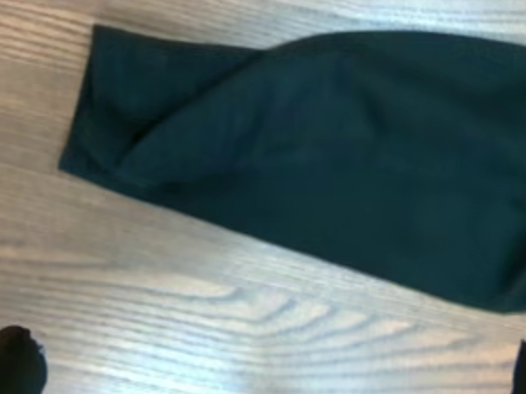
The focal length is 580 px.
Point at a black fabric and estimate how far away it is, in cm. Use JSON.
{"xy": [487, 170], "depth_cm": 41.5}
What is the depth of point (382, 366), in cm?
42.8
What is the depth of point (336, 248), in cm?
41.5
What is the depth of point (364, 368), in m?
0.427
